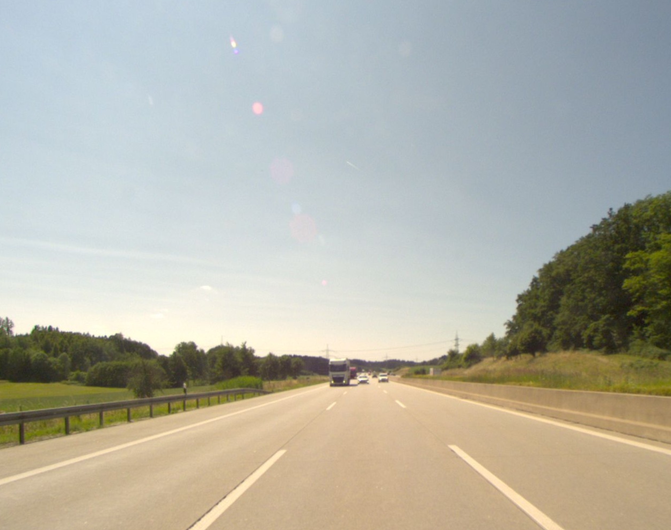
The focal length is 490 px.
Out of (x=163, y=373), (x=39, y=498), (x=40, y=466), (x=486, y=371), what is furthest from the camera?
(x=163, y=373)

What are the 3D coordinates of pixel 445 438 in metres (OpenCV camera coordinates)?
(2.72, 4.22, 11.26)

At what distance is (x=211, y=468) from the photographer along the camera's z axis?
859 cm

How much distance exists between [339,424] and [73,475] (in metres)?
8.58

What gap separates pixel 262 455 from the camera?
32.3ft

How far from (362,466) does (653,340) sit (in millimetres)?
84869

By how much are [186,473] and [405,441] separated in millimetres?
5162

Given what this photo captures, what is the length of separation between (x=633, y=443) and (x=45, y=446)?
14.3 m

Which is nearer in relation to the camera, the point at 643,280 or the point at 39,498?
the point at 39,498

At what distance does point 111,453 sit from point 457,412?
40.4 feet

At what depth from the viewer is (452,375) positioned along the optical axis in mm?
36938

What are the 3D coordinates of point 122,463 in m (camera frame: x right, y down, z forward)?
(-4.23, 3.93, 9.30)

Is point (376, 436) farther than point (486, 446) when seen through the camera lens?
Yes

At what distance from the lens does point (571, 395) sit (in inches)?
539

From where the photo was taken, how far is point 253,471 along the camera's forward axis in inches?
318

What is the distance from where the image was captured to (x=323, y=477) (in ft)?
24.0

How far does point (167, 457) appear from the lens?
32.9ft

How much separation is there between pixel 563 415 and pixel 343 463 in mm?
8646

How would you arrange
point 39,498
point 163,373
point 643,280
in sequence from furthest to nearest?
point 643,280
point 163,373
point 39,498

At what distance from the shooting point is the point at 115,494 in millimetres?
6804

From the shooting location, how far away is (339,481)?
23.1 ft

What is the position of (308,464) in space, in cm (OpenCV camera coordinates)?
(-51, 371, 858)

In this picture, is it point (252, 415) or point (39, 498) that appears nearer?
point (39, 498)
